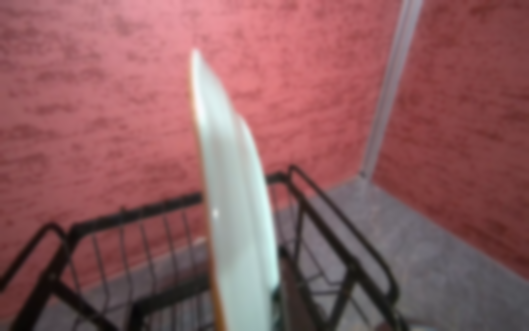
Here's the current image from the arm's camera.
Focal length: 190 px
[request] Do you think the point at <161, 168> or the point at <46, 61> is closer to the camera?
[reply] the point at <46, 61>
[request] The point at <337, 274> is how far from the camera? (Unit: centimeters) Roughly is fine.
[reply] about 40 cm
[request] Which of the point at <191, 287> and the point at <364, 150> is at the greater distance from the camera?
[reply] the point at <364, 150>
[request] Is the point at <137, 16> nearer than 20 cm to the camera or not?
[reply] no
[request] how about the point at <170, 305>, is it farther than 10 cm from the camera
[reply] yes
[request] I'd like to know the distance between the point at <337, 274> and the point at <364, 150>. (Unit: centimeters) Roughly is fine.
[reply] about 44 cm
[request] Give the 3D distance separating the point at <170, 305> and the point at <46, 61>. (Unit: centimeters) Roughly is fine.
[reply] about 39 cm
